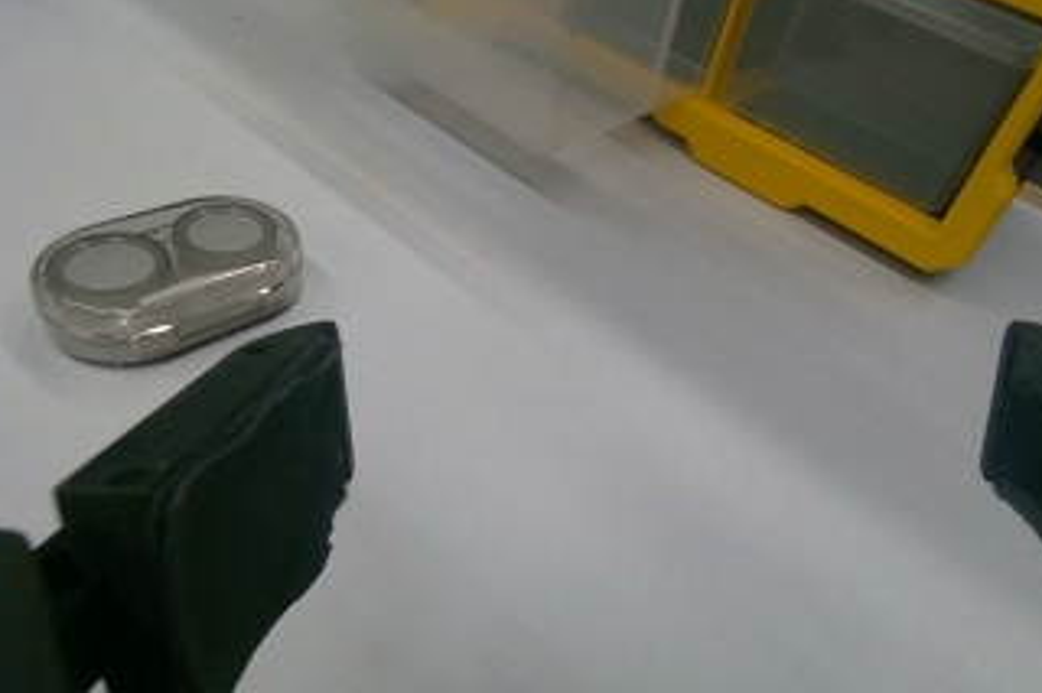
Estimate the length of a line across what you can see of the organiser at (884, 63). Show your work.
Actual size ≈ 11.0 cm
Edge pixels: (747, 24), (998, 122)
Size in the image = √((998 - 747)² + (122 - 24)²) = 269 px
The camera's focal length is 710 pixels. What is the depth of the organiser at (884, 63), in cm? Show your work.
Distance = focal length · actual size / size in the image = 710 · 11.0 / 269 = 29.0 cm
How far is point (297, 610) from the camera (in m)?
0.144
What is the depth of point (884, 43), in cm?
27.3
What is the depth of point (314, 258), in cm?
22.4
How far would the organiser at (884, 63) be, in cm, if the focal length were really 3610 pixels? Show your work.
Distance = focal length · actual size / size in the image = 3610 · 11.0 / 269 = 147.6 cm
